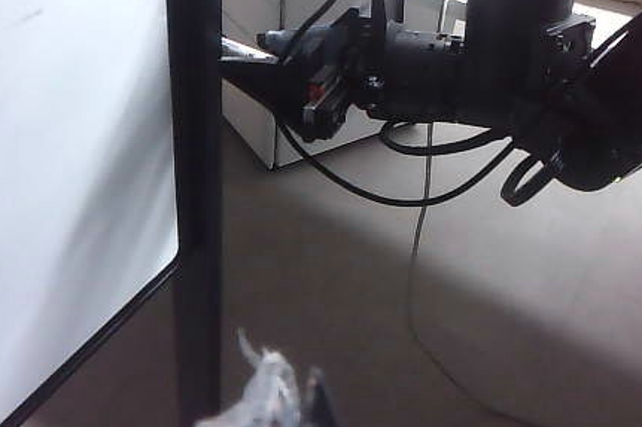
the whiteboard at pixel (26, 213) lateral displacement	left 7.1 in
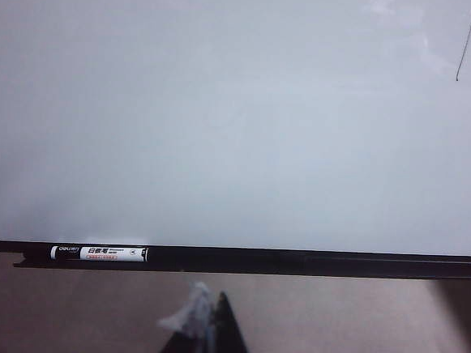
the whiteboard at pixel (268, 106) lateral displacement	right 1.1 in
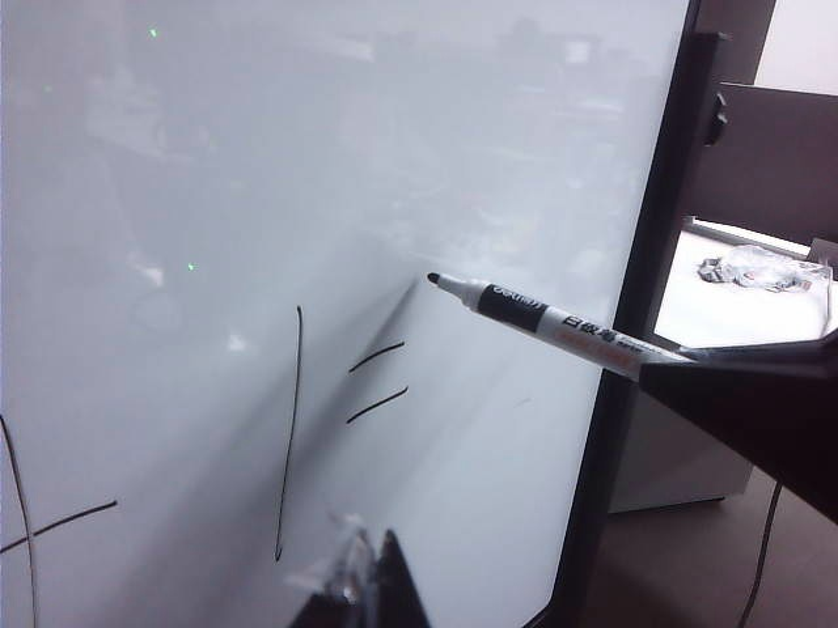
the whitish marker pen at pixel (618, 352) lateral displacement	right 3.2 in
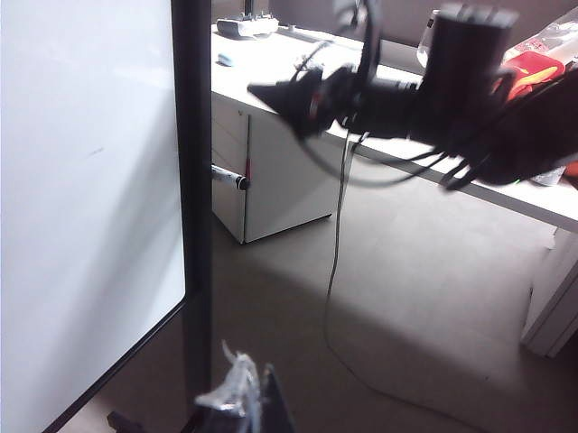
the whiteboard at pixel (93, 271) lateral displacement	left 7.1 in
